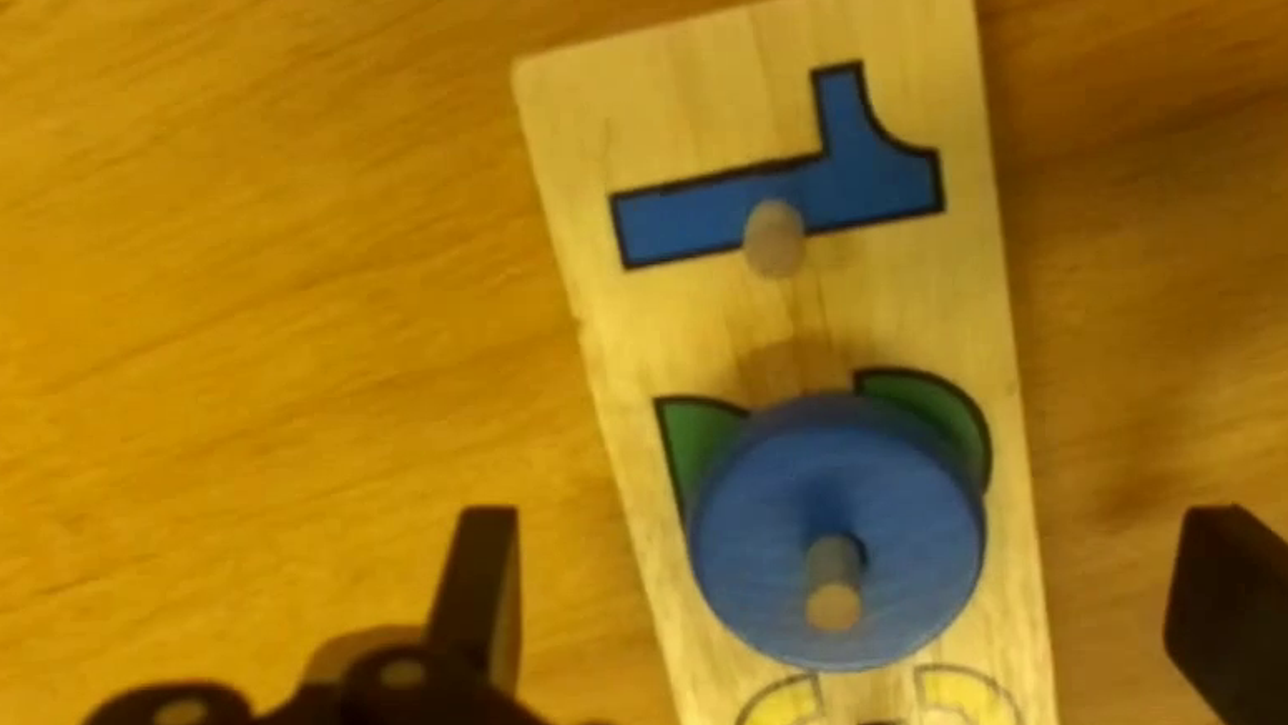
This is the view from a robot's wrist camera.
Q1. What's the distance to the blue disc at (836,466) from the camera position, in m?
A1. 0.158 m

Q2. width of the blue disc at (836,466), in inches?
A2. 1.5 in

